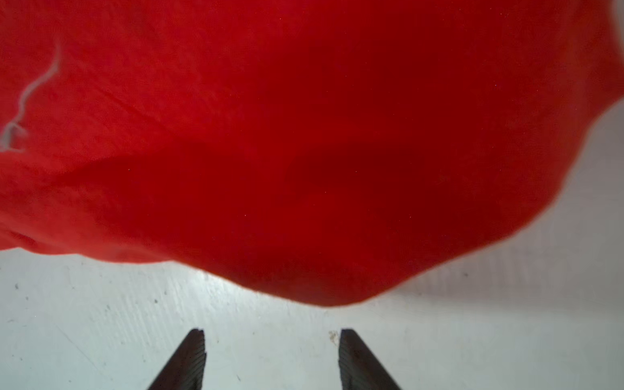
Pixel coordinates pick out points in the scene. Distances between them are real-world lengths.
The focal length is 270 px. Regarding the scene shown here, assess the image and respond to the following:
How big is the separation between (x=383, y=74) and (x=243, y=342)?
128mm

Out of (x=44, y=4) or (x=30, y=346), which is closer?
(x=44, y=4)

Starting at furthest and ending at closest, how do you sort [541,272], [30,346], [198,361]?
[30,346] > [541,272] > [198,361]

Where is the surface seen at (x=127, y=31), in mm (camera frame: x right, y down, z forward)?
(-67, -56, 89)

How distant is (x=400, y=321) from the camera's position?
121mm

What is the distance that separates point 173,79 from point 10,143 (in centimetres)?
7.5

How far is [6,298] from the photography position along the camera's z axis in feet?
0.49

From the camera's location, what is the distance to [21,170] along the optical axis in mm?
96

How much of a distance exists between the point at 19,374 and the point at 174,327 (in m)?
0.15

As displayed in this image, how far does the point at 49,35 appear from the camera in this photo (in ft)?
0.29

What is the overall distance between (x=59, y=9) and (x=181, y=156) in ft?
0.22

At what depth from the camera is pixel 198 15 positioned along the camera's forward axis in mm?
86

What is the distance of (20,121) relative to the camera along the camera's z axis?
92mm

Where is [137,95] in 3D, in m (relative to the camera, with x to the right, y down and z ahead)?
(-0.067, -0.036, 0.094)

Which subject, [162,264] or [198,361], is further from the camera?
[162,264]

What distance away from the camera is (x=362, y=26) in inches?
3.50

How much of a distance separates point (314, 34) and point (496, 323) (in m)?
0.12

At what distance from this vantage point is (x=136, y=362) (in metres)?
0.15

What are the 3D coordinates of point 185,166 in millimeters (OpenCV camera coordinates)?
(-51, -11, 102)

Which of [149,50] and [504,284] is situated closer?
[149,50]

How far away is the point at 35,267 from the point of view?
0.14 metres

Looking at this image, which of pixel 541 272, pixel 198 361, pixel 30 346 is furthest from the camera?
pixel 30 346

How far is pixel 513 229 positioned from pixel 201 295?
0.13m
